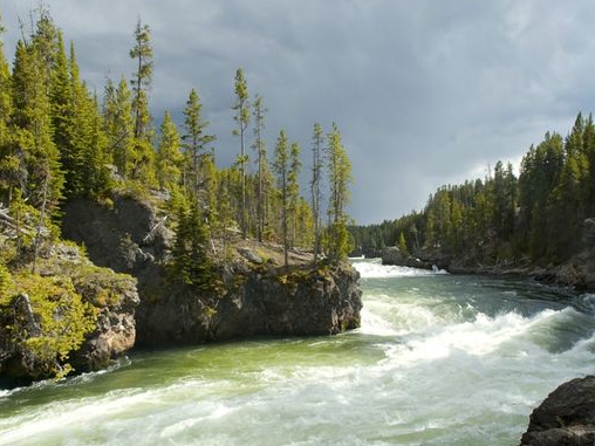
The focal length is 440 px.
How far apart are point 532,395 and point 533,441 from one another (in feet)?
26.8

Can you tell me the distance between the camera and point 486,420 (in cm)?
1392

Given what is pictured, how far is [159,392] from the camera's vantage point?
1741cm

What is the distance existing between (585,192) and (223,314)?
66.1 meters

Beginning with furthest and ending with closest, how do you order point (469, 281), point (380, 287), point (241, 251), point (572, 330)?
point (469, 281) > point (380, 287) > point (241, 251) > point (572, 330)

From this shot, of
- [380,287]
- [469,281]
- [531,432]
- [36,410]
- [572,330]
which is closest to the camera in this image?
[531,432]

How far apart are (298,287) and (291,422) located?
18.6 m

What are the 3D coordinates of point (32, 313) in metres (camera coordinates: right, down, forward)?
(-11.78, 4.00, 18.39)

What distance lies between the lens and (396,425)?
13692mm

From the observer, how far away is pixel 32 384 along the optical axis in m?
19.2

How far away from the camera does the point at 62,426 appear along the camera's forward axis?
13686mm

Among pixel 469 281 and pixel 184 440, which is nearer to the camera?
pixel 184 440

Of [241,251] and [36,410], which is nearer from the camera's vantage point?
[36,410]

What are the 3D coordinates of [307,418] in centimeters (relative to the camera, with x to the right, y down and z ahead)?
(26, 652, 1429)

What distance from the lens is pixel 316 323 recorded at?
1258 inches

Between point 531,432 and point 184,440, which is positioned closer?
point 531,432

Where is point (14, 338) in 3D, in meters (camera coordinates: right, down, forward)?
(-12.30, 5.03, 17.86)

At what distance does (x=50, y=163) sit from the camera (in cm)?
2962

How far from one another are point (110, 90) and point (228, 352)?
45493mm

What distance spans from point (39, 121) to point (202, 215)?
13218 millimetres

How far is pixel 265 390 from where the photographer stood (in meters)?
17.6

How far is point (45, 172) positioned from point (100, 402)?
18272mm

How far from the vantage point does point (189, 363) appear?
23.0 m
